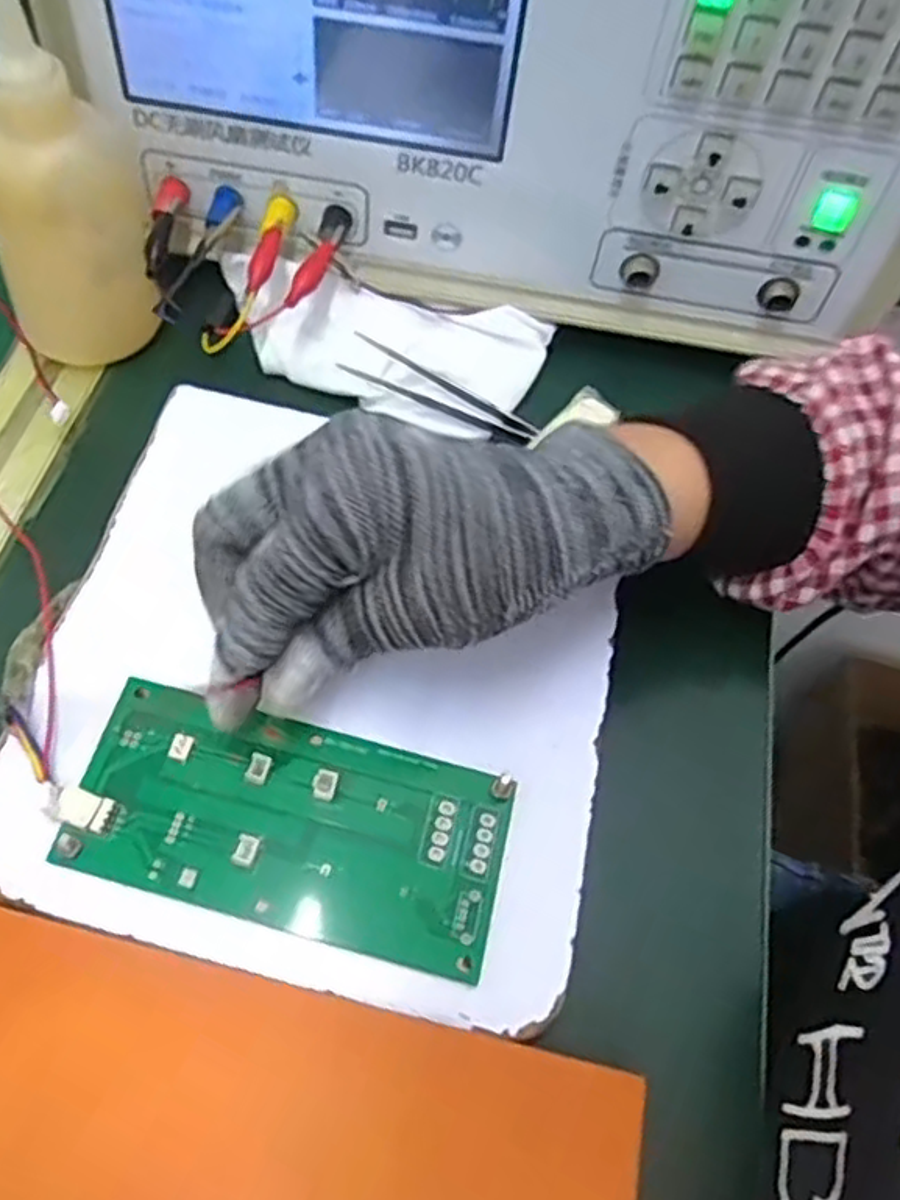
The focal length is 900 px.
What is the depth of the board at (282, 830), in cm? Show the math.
Endpoints: (85, 770), (500, 881)
Physical size ≈ 13.6 cm
Apparent size = √((500 − 85)² + (881 − 770)²) = 430 px
Distance = focal length × physical size / apparent size = 900 × 13.6 / 430 = 28.5 cm
